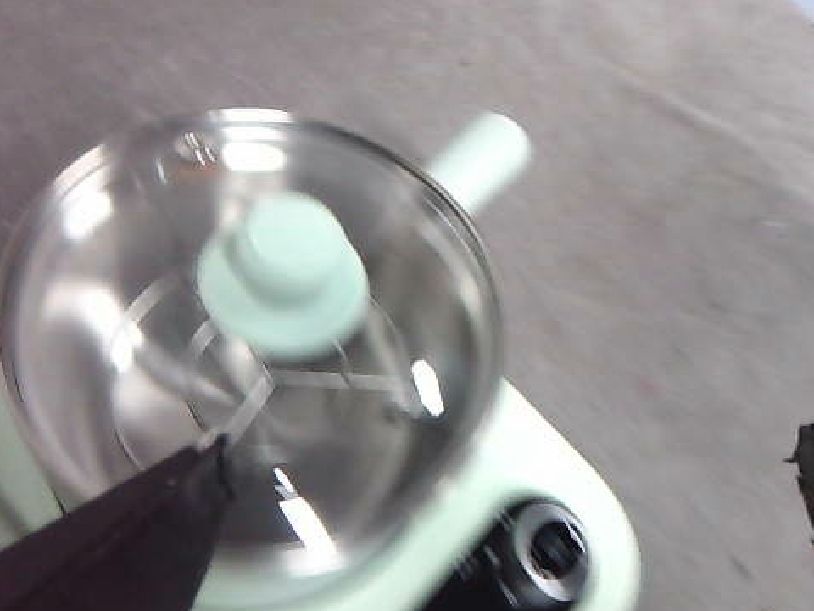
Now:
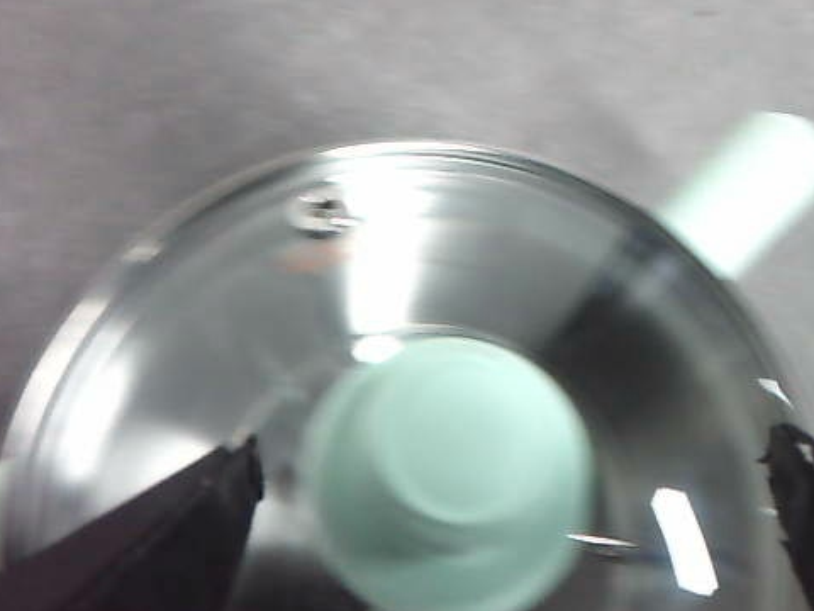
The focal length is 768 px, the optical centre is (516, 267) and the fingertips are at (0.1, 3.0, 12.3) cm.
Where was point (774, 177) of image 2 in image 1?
[492, 153]
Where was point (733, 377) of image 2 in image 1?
[462, 260]
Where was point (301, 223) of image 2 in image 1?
[185, 154]
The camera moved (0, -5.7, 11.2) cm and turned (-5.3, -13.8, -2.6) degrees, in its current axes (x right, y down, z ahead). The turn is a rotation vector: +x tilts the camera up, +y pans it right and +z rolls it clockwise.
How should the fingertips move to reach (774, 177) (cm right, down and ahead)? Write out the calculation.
Match in image 1: (492, 153)
Lens distortion: small
Corrected for the turn = (492, 153) rotated by (5.3, 13.8, 2.6) degrees = (688, 79)
Disparity in y = 79 − 177 = -98 px
Pixels from centre = 79 − 267 = -188 px
Depth = (focal length × move down − pixels from centre × move ahead) ÷ disparity = (768 × (-5.7) − (-188) × 11.2) ÷ (-98) = (-4377.6 − (-2105.6)) ÷ (-98) = -2272 ÷ (-98) = 23.2 cm
Right of the camera = (x − centre x) × depth ÷ focal length = (774 − 516) × 23.2 ÷ 768 = 7.8 cm
Down from the camera = (y − centre y) × depth ÷ focal length = (177 − 267) × 23.2 ÷ 768 = -2.7 cm
Offset = (right, down, depth) − fingertips = (7.8, -2.7, 23.2) − (0.1, 3.0, 12.3) = (7.7, -5.7, 10.9) cm
Would closing now pinch that exact spot? no
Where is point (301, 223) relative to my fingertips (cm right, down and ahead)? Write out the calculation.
Match in image 1: (185, 154)
Lens distortion: small
Corrected for the turn = (185, 154) rotated by (5.3, 13.8, 2.6) degrees = (390, 80)
Disparity in y = 80 − 223 = -143 px
Pixels from centre = 80 − 267 = -187 px
Depth = (focal length × move down − pixels from centre × move ahead) ÷ disparity = (768 × (-5.7) − (-187) × 11.2) ÷ (-143) = (-4377.6 − (-2094.4)) ÷ (-143) = -2283.2 ÷ (-143) = 16.0 cm
Right of the camera = (x − centre x) × depth ÷ focal length = (301 − 516) × 16.0 ÷ 768 = -4.5 cm
Down from the camera = (y − centre y) × depth ÷ focal length = (223 − 267) × 16.0 ÷ 768 = -0.9 cm
Offset = (right, down, depth) − fingertips = (-4.5, -0.9, 16.0) − (0.1, 3.0, 12.3) = (-4.6, -3.9, 3.7) cm
Would closing now pinch that exact spot? no
